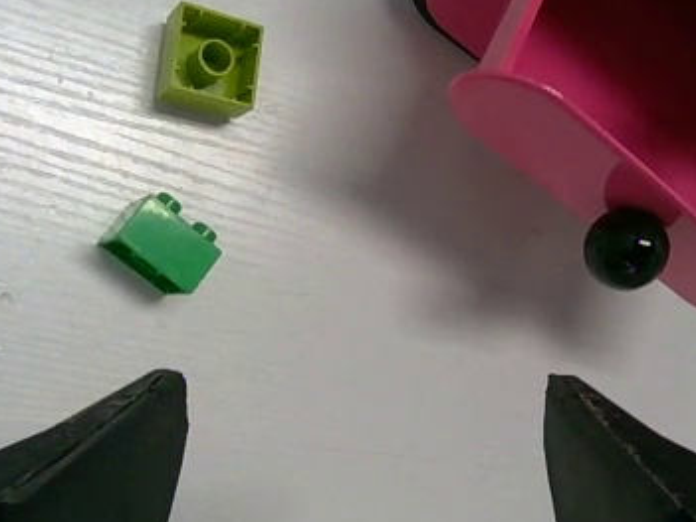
### Do you know how wide the yellow-green lego at pixel (209, 66) is in centimetres? Roughly is fine. Just the number.
4

### How much distance separates the camera from the yellow-green lego at pixel (209, 66) in centimetres? Roughly is fine. Just the number.
29

